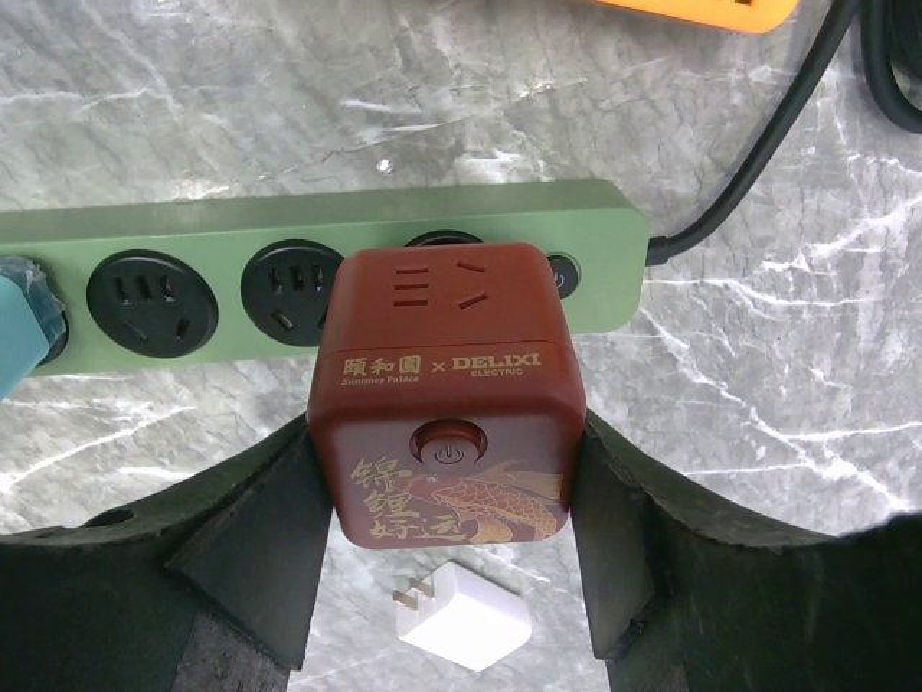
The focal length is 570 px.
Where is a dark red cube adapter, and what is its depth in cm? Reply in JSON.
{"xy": [447, 397], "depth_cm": 10.9}
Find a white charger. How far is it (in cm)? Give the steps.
Location: (461, 623)
Opposite edges: (403, 591), (524, 643)
Apparent span = √((524 − 403)² + (643 − 591)²) = 132 px
Actual span ≈ 7.1 cm
Depth = focal length × actual span ÷ apparent span = 570 × 7.1 ÷ 132 = 30.7 cm
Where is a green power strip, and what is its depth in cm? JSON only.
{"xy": [216, 238], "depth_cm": 16.5}
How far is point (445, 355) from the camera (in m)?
0.12
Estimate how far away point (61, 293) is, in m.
0.17
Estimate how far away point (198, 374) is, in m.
0.22
